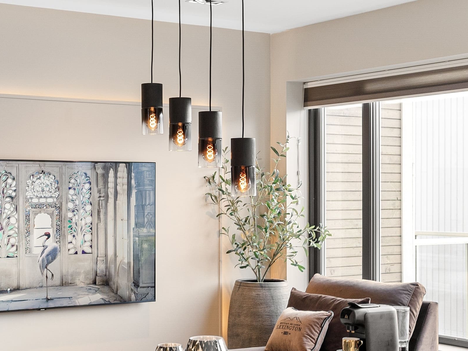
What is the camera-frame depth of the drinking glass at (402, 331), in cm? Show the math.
Edge pixels: (401, 306), (402, 350)
True size parallel to the image plane ≈ 17.0 cm
Size in the image = √((402 - 401)² + (350 - 306)²) = 44 px
Focal length ≈ 780 px
Distance from the camera = focal length · true size / size in the image = 780 · 17.0 / 44 = 301.4 cm
